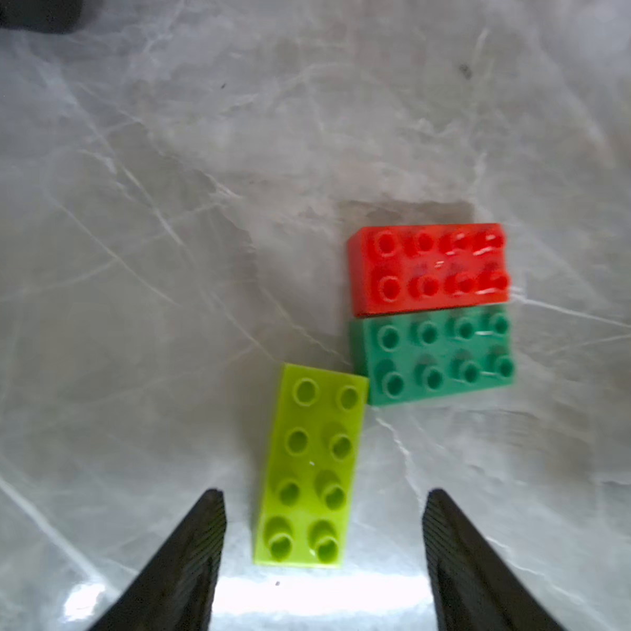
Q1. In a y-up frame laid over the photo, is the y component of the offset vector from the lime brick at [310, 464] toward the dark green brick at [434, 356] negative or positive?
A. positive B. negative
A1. A

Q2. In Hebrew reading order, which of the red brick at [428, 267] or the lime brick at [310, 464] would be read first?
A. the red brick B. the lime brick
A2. A

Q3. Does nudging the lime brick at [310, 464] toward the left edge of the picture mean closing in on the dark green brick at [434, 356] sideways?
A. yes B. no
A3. B

